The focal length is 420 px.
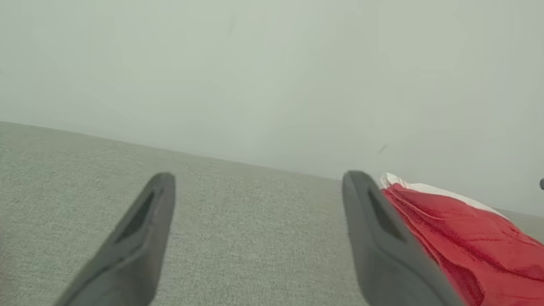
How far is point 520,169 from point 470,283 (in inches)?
19.55

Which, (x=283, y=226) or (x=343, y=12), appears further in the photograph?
(x=343, y=12)

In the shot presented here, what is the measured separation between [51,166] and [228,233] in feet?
0.611

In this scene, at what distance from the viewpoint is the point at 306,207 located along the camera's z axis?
0.410 meters

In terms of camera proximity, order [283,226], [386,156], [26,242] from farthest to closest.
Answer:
[386,156] > [283,226] > [26,242]

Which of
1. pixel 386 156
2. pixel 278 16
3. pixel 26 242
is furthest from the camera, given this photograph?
pixel 386 156

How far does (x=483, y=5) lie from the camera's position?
23.54 inches

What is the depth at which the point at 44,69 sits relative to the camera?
1.931 feet

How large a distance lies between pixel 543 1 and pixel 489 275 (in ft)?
1.614

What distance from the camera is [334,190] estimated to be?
473 mm

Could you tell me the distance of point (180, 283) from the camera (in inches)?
10.86

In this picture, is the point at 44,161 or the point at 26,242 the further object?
the point at 44,161

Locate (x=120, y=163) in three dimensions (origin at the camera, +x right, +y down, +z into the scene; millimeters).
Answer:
(-152, 11, 416)

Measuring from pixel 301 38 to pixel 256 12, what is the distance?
0.239 feet

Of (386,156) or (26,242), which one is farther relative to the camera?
(386,156)

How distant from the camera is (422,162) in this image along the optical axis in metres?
0.680

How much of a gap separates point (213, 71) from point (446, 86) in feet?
1.132

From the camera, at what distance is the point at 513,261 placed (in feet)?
0.952

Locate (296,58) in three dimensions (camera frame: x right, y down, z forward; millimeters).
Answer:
(35, -135, 608)

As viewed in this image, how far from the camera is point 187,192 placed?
0.388m

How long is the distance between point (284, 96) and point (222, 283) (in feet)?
1.270

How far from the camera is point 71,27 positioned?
57.1 centimetres

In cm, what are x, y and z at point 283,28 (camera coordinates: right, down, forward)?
(1.6, -17.3, 59.2)
